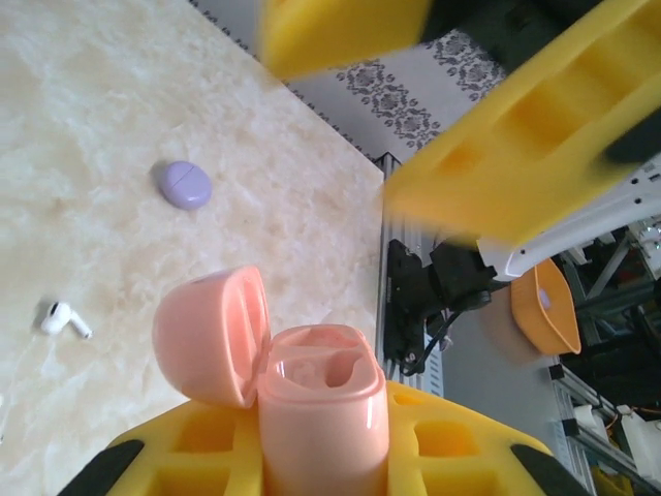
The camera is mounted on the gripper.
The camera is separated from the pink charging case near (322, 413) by 5 centimeters.
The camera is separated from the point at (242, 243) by 43 centimeters.
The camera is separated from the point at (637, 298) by 304 centimeters.
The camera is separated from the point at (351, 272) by 53 centimeters.
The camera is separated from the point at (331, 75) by 67 centimeters.
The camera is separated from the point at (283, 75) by 10 centimeters.
